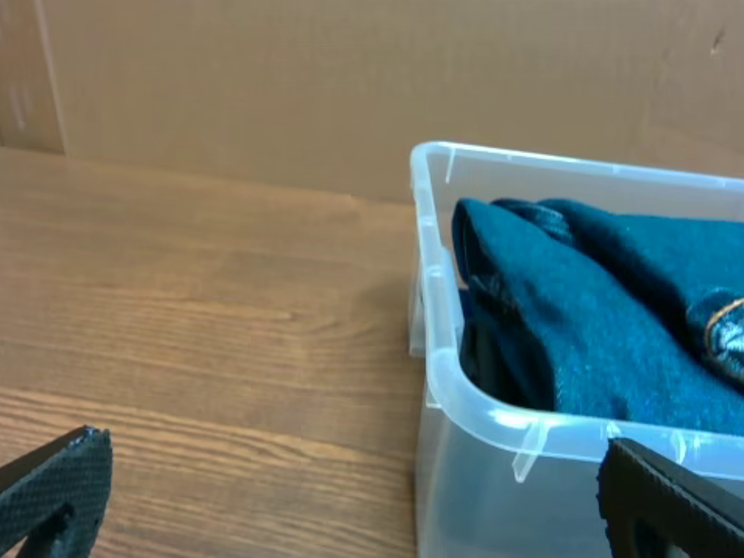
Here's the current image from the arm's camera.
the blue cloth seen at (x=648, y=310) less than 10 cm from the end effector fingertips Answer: nope
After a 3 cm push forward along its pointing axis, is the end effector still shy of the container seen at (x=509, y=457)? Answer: yep
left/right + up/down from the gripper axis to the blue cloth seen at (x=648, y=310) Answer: 12.1 cm to the right; 3.0 cm down
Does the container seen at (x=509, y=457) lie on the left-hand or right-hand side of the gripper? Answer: right
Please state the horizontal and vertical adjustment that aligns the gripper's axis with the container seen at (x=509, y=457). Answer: 5.1 cm to the right; 5.1 cm down
